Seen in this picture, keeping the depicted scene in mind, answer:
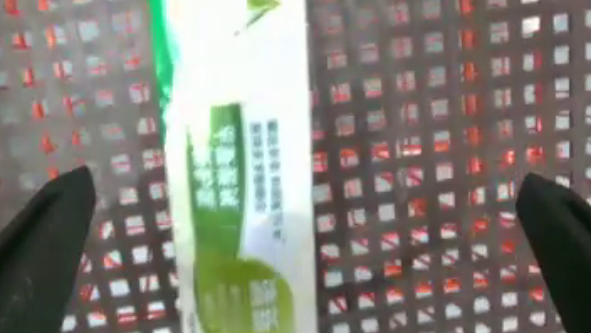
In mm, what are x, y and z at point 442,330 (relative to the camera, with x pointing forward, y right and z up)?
(223, 60, -67)

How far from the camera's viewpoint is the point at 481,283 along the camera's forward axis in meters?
0.222

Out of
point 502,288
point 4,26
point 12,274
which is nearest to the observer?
point 12,274

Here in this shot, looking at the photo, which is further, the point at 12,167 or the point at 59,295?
the point at 12,167

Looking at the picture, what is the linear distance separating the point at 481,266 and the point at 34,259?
0.179 meters

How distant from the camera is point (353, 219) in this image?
20.8 cm

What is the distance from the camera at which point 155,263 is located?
8.03 inches

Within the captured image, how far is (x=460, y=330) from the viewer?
22.5 cm

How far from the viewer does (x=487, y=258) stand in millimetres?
221

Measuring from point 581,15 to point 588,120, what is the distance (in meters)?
0.039

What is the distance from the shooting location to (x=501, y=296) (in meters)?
0.224

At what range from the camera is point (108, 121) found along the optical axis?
0.192 meters

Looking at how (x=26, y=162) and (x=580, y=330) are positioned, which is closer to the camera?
(x=580, y=330)

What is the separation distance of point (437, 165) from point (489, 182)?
0.074ft

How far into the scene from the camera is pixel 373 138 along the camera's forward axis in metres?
0.204

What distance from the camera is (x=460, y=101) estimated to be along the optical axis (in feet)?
0.682

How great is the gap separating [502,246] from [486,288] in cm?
1.8

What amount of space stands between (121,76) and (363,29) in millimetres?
85

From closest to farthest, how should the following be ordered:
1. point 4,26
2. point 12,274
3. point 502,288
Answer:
point 12,274 < point 4,26 < point 502,288

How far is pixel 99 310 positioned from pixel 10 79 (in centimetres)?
9.0

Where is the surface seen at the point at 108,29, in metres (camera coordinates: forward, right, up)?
(0.186, -0.064, 0.046)

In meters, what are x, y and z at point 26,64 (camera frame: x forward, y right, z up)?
(0.186, -0.093, 0.035)
